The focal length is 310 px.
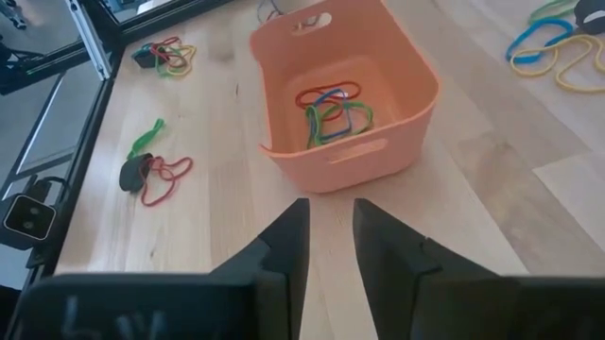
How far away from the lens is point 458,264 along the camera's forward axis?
2.49 inches

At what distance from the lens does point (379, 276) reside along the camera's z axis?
0.084 meters

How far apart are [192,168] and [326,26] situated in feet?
0.731

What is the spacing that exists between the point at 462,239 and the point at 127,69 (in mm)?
601

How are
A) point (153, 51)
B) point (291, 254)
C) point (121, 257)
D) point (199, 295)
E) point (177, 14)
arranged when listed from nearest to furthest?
point (199, 295), point (291, 254), point (121, 257), point (153, 51), point (177, 14)

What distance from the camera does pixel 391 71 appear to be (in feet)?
1.039

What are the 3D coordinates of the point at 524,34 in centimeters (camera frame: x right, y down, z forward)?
(24.0, -14.5, 32.8)

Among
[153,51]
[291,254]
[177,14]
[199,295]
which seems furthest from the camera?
[177,14]

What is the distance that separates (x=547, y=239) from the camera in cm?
21.2

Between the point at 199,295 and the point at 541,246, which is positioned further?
the point at 541,246

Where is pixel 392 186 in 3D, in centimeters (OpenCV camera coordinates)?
(8.1, 1.5, 27.0)

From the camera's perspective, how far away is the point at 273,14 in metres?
0.523

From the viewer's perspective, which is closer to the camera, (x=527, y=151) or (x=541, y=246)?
(x=541, y=246)

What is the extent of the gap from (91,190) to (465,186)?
0.422 meters

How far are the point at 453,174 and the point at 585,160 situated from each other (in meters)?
0.095

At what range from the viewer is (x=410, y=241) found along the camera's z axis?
0.074 metres

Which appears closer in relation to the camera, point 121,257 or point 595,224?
point 595,224

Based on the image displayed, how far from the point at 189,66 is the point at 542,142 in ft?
1.563

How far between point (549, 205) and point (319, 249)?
0.175 metres

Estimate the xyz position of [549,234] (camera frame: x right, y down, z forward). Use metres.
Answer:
(0.175, 0.046, 0.214)

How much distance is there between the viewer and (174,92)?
464mm

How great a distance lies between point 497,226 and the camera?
226 mm

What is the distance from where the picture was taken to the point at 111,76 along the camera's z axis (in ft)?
1.823
